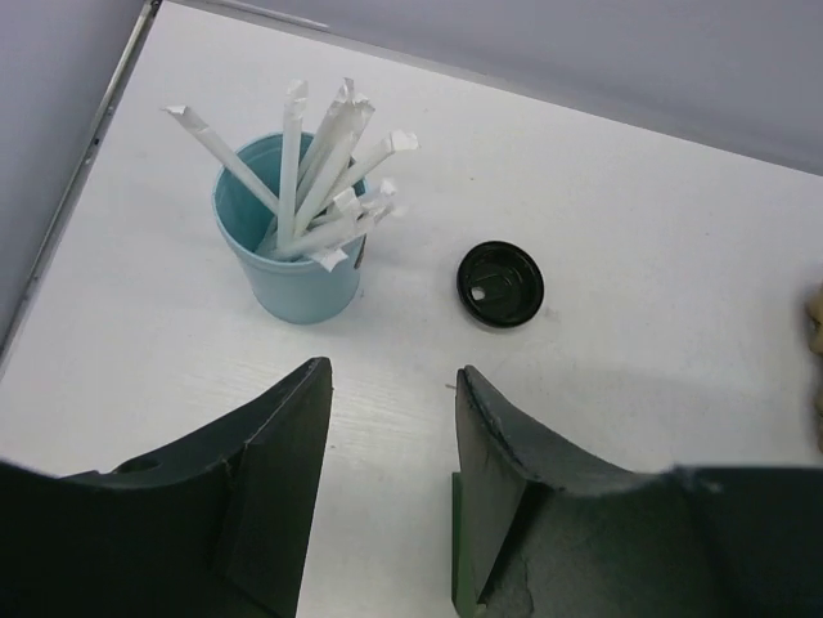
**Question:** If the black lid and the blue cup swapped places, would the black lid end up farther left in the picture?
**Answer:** yes

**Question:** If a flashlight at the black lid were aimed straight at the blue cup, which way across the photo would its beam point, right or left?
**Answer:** left

